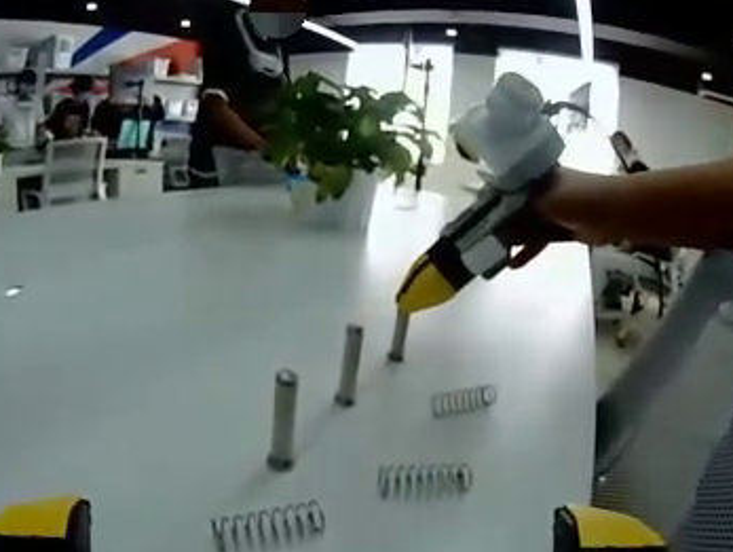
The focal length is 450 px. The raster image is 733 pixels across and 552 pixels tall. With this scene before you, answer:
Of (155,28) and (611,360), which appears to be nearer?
(611,360)

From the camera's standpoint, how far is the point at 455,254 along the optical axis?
1.120 feet

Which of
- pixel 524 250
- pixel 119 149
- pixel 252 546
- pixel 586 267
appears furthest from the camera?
pixel 119 149

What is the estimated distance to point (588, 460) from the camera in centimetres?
26.5

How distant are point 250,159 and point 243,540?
147.3cm

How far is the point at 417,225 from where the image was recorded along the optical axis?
1114 mm

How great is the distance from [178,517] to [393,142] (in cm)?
83.3

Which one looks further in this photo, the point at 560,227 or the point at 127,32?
the point at 127,32

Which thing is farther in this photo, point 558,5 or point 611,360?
point 558,5

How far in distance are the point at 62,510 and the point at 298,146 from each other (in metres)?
0.858

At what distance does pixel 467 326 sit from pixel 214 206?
854mm

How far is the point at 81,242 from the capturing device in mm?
651

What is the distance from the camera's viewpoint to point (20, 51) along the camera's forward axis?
3146 millimetres

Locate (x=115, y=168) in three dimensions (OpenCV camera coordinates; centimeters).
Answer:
(-177.2, -79.4, 275.4)

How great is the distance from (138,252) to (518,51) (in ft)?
17.617

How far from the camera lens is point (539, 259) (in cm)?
92.7

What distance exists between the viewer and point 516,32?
465.0 cm

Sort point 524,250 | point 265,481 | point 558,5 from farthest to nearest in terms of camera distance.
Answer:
point 558,5, point 524,250, point 265,481

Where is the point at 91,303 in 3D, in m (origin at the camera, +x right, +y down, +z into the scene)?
(-0.292, 0.026, 0.411)

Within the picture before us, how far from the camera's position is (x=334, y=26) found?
17.832 ft

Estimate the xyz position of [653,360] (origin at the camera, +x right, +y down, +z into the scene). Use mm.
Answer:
(242, 66, 313)

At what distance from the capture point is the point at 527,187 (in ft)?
1.014

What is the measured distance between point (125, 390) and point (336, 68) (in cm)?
613.9
